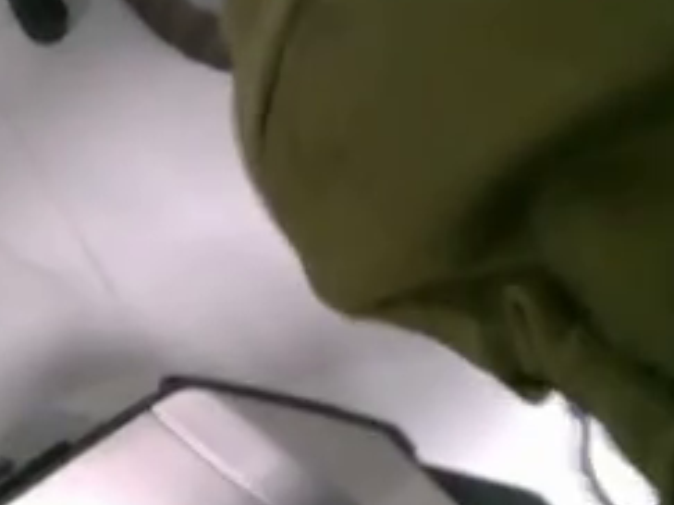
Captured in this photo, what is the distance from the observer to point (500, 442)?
3.039ft

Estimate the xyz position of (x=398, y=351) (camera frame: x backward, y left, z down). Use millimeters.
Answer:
(-889, -54, 94)

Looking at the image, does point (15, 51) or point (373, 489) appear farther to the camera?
point (15, 51)

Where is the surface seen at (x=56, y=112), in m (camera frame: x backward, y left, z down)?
(-0.774, 0.250, -0.126)

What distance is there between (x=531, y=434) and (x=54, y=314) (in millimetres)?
491

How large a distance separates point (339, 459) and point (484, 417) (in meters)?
0.402

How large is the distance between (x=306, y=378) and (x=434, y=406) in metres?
0.138

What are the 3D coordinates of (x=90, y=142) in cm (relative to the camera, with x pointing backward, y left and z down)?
(-78.4, 22.2, -9.9)

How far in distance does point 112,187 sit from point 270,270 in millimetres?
167

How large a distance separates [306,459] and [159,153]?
1.240 feet

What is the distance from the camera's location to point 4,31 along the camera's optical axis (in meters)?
0.766

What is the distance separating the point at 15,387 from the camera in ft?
2.318

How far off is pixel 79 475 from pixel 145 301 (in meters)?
0.310

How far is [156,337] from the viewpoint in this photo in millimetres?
776

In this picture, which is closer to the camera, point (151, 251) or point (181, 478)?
point (181, 478)

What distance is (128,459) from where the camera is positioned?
0.494 metres

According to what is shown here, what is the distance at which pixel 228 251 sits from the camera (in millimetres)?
827

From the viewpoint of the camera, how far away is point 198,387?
52.5 centimetres

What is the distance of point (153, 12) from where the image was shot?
785mm

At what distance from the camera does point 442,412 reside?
90.3 centimetres
